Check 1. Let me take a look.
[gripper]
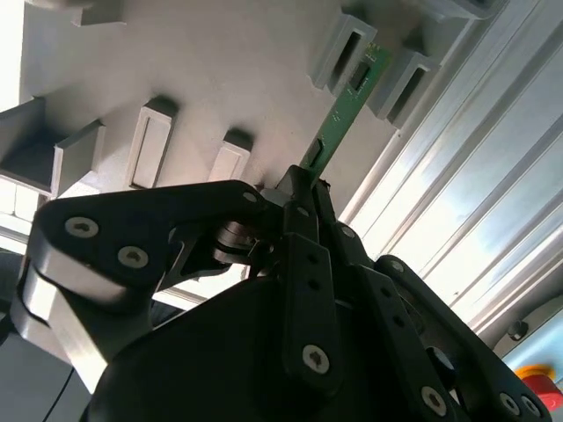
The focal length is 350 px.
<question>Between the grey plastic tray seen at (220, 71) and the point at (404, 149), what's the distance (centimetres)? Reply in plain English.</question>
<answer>About 12.0 centimetres apart.</answer>
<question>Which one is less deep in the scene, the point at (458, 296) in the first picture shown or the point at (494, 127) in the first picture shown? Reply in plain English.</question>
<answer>Closer: the point at (494, 127) in the first picture shown</answer>
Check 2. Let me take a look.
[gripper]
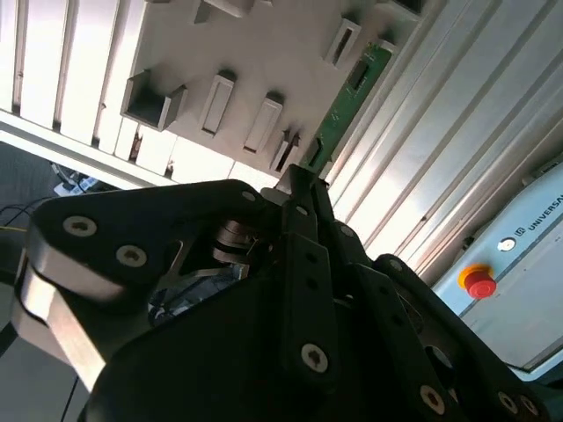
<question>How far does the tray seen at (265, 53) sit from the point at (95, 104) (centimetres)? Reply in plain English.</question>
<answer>Straight line: 17.6 centimetres.</answer>
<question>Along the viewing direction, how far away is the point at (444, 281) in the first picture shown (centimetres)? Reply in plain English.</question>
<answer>27.5 centimetres, roughly.</answer>
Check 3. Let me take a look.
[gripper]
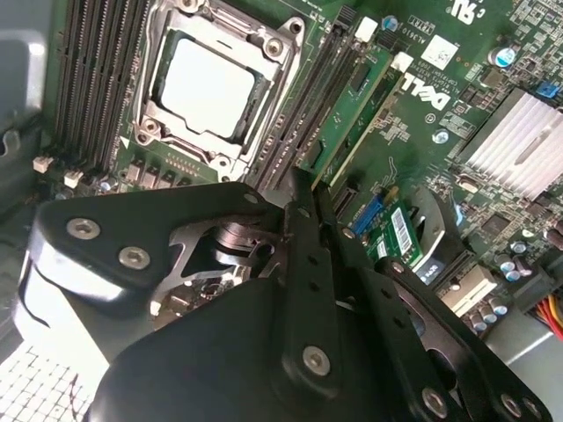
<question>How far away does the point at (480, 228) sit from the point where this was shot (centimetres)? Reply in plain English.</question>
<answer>It's about 20.8 centimetres away.</answer>
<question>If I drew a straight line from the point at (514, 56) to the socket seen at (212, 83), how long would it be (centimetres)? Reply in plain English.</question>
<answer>It's about 14.6 centimetres.</answer>
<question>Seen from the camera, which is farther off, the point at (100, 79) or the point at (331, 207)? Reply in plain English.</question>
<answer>The point at (100, 79) is further.</answer>
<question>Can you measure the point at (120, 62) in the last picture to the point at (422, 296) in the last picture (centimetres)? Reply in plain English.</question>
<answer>roughly 18.7 centimetres</answer>
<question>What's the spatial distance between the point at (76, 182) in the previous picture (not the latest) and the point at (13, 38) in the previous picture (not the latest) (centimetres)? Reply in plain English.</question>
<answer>They're about 111.5 centimetres apart.</answer>
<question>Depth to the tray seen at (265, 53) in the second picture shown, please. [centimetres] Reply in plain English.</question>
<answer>I'd estimate 30.2 centimetres.</answer>
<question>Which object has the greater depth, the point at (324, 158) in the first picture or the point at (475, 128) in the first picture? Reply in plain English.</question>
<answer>It would be the point at (475, 128) in the first picture.</answer>
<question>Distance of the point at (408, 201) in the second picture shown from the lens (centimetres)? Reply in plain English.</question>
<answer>About 38.2 centimetres.</answer>
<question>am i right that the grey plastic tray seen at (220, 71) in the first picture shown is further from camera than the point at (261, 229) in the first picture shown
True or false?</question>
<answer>True</answer>
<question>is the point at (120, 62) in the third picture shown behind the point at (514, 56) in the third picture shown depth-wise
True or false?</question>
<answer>True</answer>
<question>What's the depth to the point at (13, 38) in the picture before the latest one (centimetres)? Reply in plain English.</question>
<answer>About 31.1 centimetres from the camera.</answer>
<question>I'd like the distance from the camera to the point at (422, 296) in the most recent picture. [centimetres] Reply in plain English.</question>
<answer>Maybe 11.2 centimetres.</answer>
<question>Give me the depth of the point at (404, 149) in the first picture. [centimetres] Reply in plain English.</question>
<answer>Close to 21.7 centimetres.</answer>
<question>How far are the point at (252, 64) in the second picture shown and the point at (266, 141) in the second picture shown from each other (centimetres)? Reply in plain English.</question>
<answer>Just about 6.9 centimetres.</answer>
